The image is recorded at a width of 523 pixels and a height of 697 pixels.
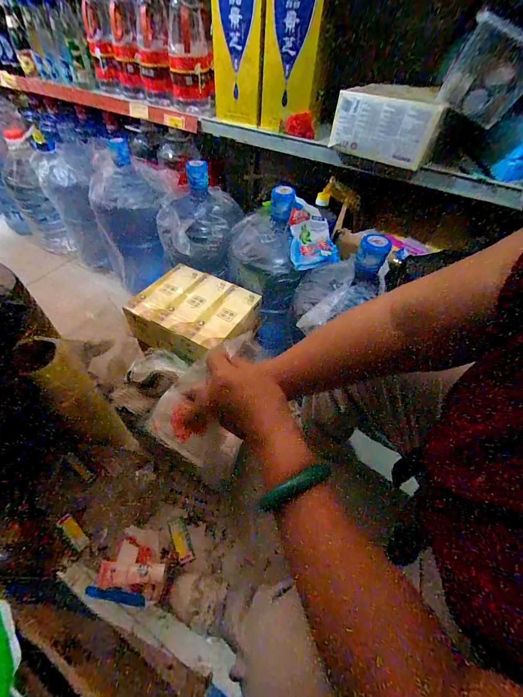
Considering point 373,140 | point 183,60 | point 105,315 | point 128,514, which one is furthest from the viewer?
point 105,315

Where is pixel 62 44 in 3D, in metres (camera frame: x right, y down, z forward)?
(-0.745, -1.124, 1.067)

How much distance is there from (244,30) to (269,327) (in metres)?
0.782

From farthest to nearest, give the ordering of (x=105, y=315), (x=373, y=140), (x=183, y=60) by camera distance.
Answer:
(x=105, y=315)
(x=183, y=60)
(x=373, y=140)

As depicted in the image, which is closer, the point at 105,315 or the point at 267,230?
the point at 267,230

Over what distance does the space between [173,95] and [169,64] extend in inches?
3.53

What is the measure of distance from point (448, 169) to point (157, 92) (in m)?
0.953

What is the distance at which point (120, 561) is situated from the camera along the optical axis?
20.92 inches

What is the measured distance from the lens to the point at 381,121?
2.251 feet

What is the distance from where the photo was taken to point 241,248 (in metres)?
0.751

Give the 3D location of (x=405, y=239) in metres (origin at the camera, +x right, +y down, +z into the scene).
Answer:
(0.429, -0.326, 0.920)

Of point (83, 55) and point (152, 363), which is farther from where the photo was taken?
point (83, 55)

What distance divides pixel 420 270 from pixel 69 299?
1.250m

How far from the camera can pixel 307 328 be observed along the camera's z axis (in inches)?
23.55

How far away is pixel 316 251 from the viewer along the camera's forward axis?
2.397ft

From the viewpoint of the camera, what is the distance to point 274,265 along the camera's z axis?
715 mm

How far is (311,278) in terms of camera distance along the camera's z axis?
0.671m

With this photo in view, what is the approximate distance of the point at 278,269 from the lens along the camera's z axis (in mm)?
714

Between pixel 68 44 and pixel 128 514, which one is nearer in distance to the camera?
pixel 128 514

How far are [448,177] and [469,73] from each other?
17.7cm

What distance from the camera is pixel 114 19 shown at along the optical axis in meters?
0.962

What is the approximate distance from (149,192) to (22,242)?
157.8 centimetres

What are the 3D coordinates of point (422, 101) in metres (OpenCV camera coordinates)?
(0.327, -0.509, 0.639)
